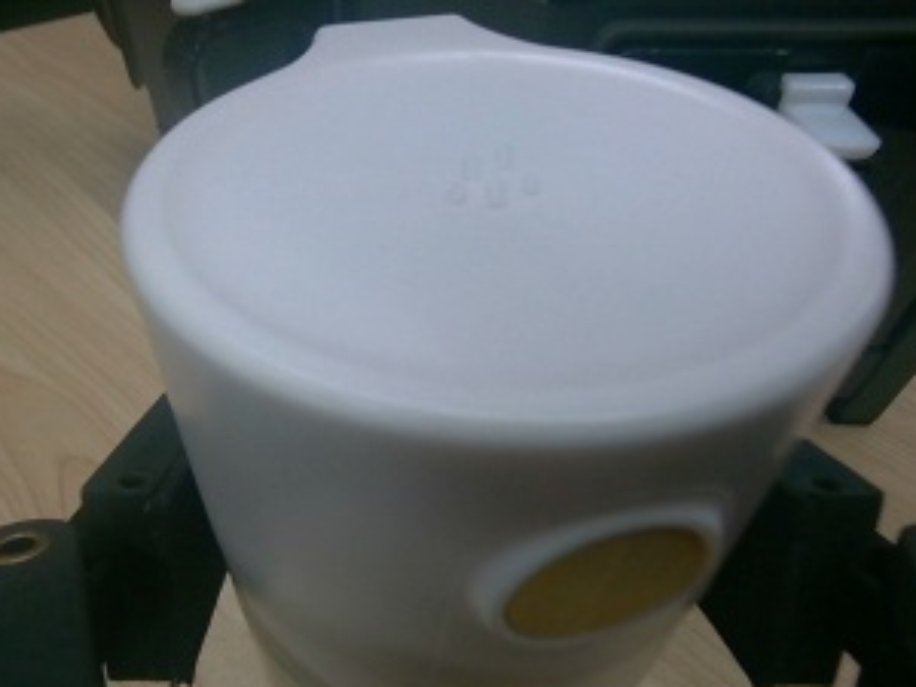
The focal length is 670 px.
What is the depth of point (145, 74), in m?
0.286
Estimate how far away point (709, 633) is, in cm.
15.1
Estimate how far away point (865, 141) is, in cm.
11.1
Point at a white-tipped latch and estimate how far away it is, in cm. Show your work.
Location: (813, 93)
Edges: (785, 74), (879, 143)
Apparent span = sqrt((879 - 785)^2 + (143 - 74)^2) = 117 px
Real span ≈ 2.0 cm
Depth = focal length * real span / apparent span = 670 * 2.0 / 117 = 11.5 cm
